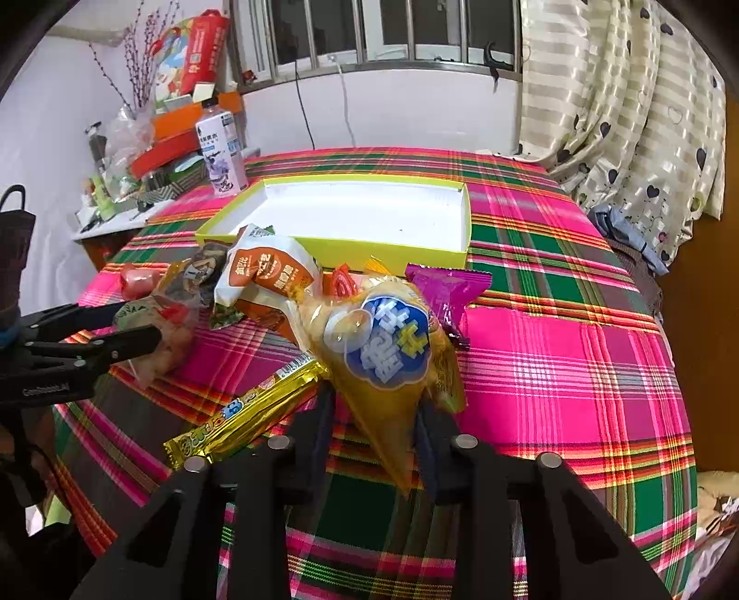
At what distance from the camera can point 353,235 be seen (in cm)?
28.2

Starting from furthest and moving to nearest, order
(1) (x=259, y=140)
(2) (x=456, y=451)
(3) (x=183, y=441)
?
(1) (x=259, y=140) > (3) (x=183, y=441) > (2) (x=456, y=451)

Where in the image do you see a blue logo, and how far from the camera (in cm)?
[388,351], 10.6 cm

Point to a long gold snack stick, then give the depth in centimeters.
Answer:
(250, 416), 13.7 centimeters

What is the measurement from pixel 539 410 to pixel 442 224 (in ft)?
0.708

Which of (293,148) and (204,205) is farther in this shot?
(293,148)

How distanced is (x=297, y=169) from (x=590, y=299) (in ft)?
1.693

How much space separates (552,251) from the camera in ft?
0.839

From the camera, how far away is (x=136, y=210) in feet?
1.704

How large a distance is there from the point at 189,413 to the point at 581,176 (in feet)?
3.020

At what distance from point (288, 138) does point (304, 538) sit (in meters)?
0.961

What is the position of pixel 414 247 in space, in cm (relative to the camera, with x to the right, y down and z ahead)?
(3.4, -5.0, 20.9)

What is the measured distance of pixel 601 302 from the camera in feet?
0.657

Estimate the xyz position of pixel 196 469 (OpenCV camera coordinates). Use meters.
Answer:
(-0.049, 0.044, 0.060)

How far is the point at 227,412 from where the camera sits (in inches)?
5.42

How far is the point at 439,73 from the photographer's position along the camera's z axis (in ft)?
1.725

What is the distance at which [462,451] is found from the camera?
0.233 ft

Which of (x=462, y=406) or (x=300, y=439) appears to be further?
(x=462, y=406)

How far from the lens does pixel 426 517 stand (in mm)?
113
